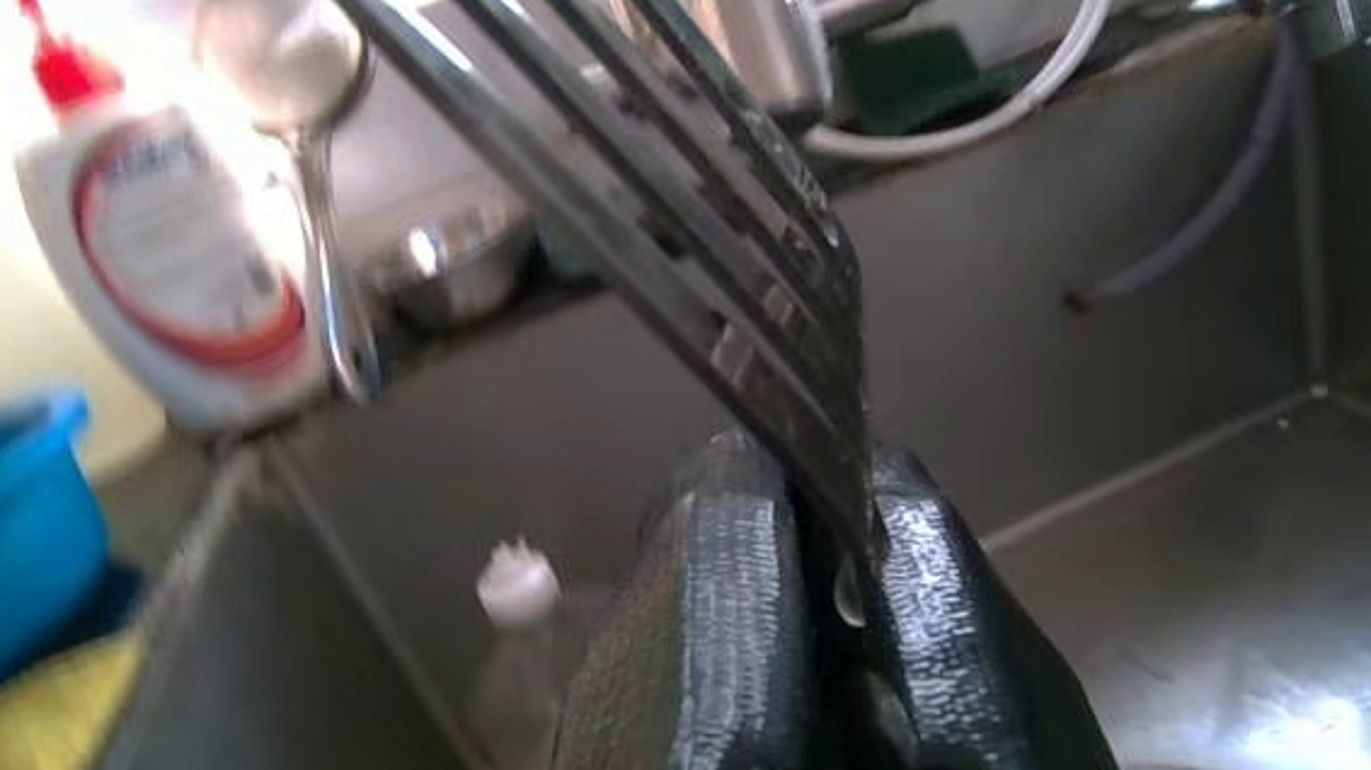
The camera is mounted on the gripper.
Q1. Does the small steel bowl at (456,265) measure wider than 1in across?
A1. Yes.

